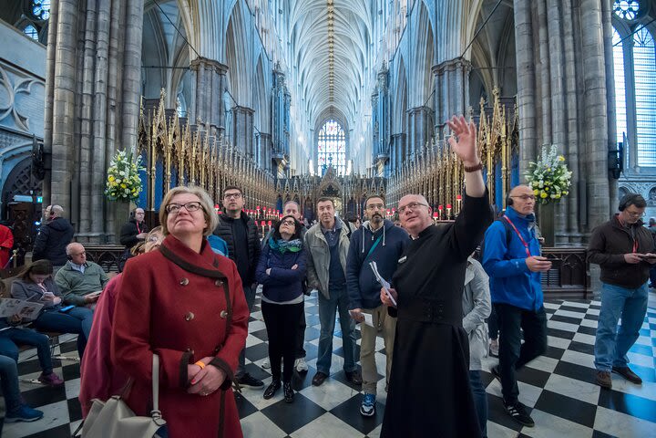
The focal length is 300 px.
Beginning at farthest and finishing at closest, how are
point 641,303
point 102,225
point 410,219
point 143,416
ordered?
point 102,225
point 641,303
point 410,219
point 143,416

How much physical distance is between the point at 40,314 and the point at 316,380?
2640 mm

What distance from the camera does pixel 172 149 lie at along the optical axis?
8.73 meters

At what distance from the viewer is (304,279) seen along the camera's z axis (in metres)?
2.70

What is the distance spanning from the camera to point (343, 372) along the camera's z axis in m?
2.99

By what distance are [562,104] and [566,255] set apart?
10.5ft

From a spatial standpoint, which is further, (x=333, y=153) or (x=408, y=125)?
(x=333, y=153)

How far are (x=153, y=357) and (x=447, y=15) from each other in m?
15.8

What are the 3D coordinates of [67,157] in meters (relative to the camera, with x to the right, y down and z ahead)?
(-5.61, -1.33, 6.54)

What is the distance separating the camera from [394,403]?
1559 mm

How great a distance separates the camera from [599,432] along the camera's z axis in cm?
207

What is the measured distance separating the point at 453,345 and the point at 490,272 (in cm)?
108

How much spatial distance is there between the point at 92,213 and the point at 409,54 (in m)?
17.7

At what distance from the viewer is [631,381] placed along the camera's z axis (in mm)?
2719

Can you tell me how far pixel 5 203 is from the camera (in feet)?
36.2

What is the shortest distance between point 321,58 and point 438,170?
1612 inches

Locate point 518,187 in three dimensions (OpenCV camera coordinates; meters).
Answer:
(1.47, -0.24, 2.33)

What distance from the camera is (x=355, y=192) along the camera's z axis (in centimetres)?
2109

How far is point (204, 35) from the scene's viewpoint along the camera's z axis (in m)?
12.8

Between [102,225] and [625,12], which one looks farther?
[625,12]

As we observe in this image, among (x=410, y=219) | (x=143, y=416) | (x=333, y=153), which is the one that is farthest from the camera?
(x=333, y=153)

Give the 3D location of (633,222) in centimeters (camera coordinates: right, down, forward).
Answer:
(268, 3, 266)

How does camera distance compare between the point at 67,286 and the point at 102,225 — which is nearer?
the point at 67,286
